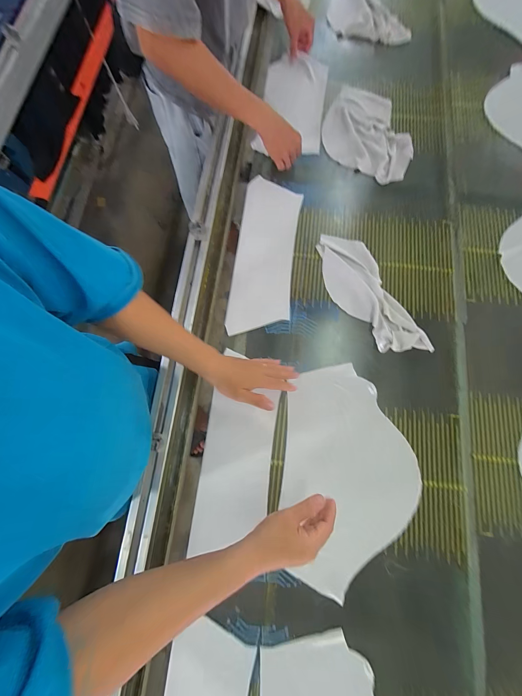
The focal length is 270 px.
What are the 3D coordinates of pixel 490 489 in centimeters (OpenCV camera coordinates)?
(46.6, 28.9, 55.5)

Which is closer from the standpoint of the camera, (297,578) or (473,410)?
(297,578)

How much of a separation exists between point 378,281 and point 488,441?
16.59 inches

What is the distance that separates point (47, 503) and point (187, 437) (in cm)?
33.6

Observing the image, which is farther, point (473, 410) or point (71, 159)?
point (71, 159)

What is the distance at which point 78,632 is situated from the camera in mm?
300

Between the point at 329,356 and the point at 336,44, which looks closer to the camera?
the point at 329,356

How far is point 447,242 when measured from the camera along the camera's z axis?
0.705m

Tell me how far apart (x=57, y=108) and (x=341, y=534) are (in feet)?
6.587

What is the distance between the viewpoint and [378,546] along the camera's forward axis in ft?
1.724

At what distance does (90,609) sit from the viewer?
0.317m

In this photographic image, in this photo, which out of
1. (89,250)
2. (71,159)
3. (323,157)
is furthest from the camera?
(71,159)

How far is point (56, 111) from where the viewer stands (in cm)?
128.3

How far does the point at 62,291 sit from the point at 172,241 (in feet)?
5.761

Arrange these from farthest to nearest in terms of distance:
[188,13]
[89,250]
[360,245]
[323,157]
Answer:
[323,157]
[360,245]
[188,13]
[89,250]

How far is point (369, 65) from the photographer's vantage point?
956 millimetres

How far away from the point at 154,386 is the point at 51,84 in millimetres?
1588

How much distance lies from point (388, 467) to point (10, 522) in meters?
0.591

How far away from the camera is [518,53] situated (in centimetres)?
86.6

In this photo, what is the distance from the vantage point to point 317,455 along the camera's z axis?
0.590 m

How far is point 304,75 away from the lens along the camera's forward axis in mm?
877

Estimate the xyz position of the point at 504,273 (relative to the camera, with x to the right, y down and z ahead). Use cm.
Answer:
(61.2, -18.8, 68.6)

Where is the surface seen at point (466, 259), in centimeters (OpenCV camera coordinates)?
(52.8, -22.6, 70.0)
